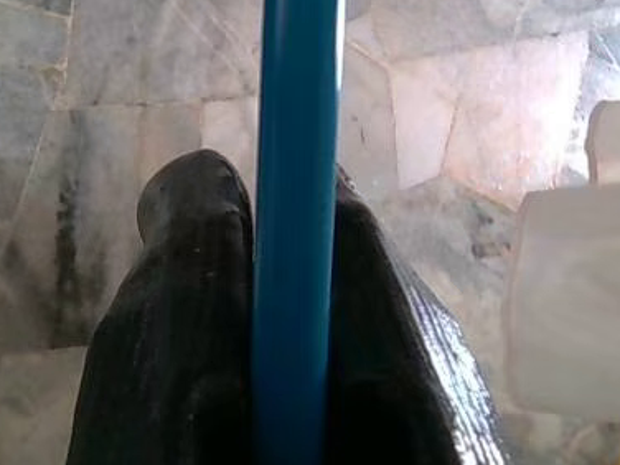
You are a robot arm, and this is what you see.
If you measured straight from pixel column 121, row 98 to pixel column 292, row 58 with a ruler, what would you get? Reply in plain English.
Answer:
The direct distance between pixel column 121, row 98 and pixel column 292, row 58 works out to 0.727 m.
If you measured straight from pixel column 312, row 145 to pixel column 14, row 350 with a ruler, what would you get? Reply in plain English.
Answer:
The direct distance between pixel column 312, row 145 and pixel column 14, row 350 works out to 0.713 m.
If you measured straight from pixel column 513, row 53 to pixel column 23, row 150 with a ruler, what would you get? Reply in plain English.
Answer:
The direct distance between pixel column 513, row 53 and pixel column 23, row 150 works out to 0.722 m.
Please tell me whether pixel column 121, row 98 or pixel column 292, row 45 is farther from the camera. Reply in plain English.
Answer:
Between pixel column 121, row 98 and pixel column 292, row 45, the one lying at greater depth is pixel column 121, row 98.
Of the two, pixel column 312, row 145 and pixel column 513, row 53, which is closest to the camera? Reply in plain English.
Answer:
Checking pixel column 312, row 145 against pixel column 513, row 53, the one with less depth is pixel column 312, row 145.
